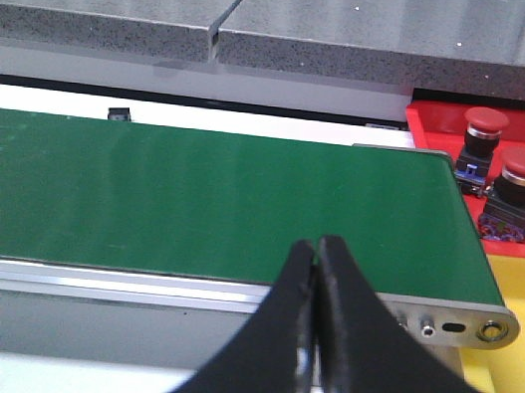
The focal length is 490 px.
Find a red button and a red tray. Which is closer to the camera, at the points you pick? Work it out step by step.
Red button: pixel (488, 119), depth ≈ 42.6 cm
Red tray: pixel (436, 123), depth ≈ 55.2 cm
Comparison: 42.6 < 55.2
Answer: red button
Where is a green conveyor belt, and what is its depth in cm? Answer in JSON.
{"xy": [130, 196], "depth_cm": 29.6}
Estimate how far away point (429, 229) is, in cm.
29.8
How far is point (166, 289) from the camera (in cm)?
24.7
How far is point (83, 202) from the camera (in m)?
0.286
